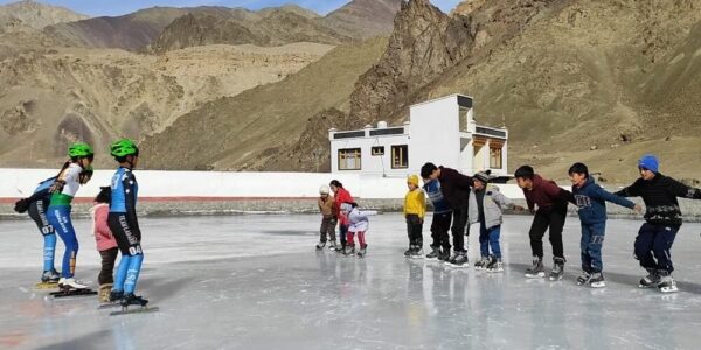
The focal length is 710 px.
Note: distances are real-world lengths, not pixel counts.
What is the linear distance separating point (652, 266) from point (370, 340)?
4.38m

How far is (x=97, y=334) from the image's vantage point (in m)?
6.36

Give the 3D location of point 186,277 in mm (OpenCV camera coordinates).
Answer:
(-2354, 1466, 10172)

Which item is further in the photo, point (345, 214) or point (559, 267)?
point (345, 214)

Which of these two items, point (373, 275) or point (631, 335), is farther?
point (373, 275)

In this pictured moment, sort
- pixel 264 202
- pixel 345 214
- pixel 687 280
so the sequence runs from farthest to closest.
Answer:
1. pixel 264 202
2. pixel 345 214
3. pixel 687 280

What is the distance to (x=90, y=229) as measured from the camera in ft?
67.6

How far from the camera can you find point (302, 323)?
6.82 metres

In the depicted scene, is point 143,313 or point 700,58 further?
point 700,58

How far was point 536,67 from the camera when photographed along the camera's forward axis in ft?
253

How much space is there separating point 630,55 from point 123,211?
7892 cm

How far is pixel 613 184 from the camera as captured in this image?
40.8 metres

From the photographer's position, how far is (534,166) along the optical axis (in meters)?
54.8

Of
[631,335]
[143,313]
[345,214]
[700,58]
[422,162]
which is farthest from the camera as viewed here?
[700,58]

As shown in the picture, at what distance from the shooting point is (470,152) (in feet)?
151

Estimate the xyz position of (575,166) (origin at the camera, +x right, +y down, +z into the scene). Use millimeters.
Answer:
(2864, -112, 9031)

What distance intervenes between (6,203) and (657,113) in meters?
58.8

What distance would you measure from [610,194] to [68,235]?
6.54 m

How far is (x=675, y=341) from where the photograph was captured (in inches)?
235

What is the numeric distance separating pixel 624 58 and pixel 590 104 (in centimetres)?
1037

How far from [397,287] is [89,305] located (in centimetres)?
370

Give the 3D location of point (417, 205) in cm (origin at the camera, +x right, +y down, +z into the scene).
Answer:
(116, 53, 1223)

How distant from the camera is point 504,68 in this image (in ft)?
260
